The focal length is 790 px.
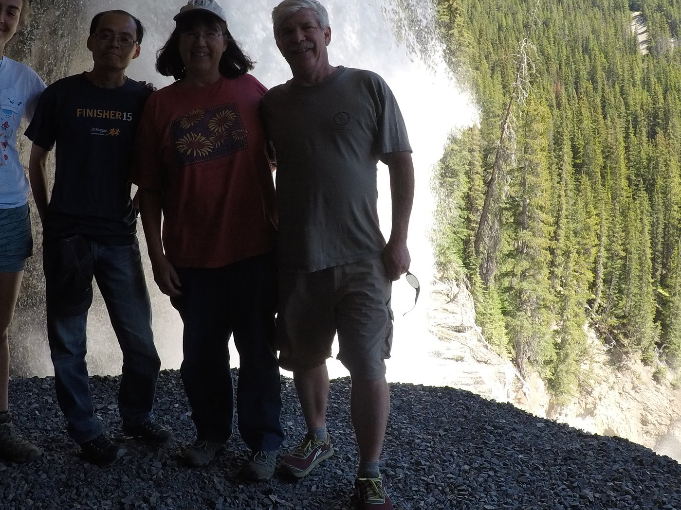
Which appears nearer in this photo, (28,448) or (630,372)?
(28,448)

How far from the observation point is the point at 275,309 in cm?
390

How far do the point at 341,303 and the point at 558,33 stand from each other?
243 ft

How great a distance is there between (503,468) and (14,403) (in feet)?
10.4

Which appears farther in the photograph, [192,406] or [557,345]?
[557,345]

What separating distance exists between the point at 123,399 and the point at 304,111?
5.94 ft

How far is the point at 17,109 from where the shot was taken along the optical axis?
139 inches

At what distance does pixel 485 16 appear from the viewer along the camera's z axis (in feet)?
207

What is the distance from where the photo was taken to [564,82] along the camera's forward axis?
2644 inches

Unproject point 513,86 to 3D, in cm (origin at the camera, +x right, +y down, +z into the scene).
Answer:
(874, -853, 3996)

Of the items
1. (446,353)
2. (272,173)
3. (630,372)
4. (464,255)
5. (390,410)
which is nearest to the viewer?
(272,173)

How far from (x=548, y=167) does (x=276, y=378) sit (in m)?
49.1

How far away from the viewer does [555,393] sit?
40211mm

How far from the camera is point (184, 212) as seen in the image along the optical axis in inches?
147

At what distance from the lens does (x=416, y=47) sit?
2883 cm

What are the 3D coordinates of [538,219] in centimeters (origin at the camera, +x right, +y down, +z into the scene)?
(1033, -190, 4187)

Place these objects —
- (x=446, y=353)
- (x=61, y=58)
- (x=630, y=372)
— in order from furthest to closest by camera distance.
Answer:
(x=630, y=372), (x=446, y=353), (x=61, y=58)

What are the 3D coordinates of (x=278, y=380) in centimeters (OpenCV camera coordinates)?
(-31, 63, 401)

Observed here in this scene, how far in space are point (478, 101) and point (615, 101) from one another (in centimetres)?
2939

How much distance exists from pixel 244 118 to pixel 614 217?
5340 centimetres

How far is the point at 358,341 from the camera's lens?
369 cm

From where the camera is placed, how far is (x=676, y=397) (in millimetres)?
47326
